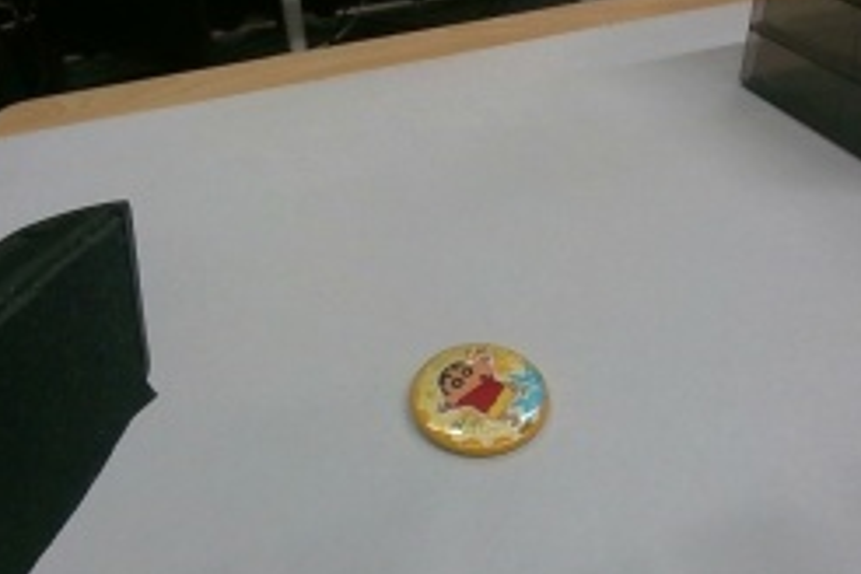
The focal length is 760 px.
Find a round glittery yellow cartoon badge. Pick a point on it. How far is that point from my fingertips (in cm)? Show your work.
Where the fingertips would meet: pixel (509, 254), depth: about 11.4 cm
Round glittery yellow cartoon badge: pixel (477, 386), depth: about 24.5 cm
Ahead = object depth - fingertip depth = 24.5 - 11.4 = 13.1 cm
Right of the fingertips: about 0.1 cm
Down from the fingertips: about 5.1 cm
Total distance = sqrt(ahead^2 + right^2 + down^2) = sqrt(13.1^2 + 0.1^2 + 5.1^2) = 14.1 cm
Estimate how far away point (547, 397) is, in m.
0.243
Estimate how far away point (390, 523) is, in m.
0.212
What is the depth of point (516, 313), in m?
0.282
